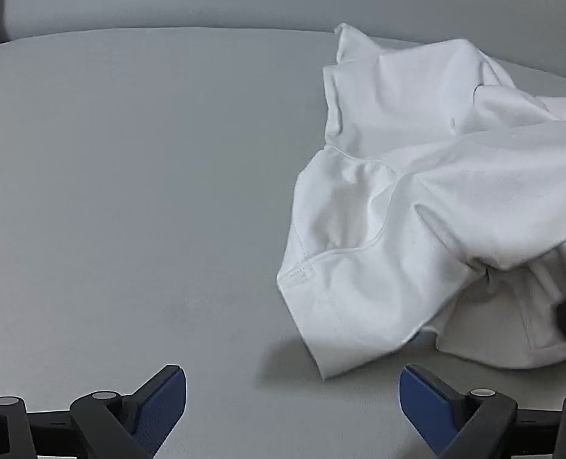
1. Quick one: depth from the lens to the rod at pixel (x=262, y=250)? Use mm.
rod not found
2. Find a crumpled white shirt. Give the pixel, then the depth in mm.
(x=441, y=203), 225 mm
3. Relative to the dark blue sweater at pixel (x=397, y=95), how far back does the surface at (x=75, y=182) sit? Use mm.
dark blue sweater not found
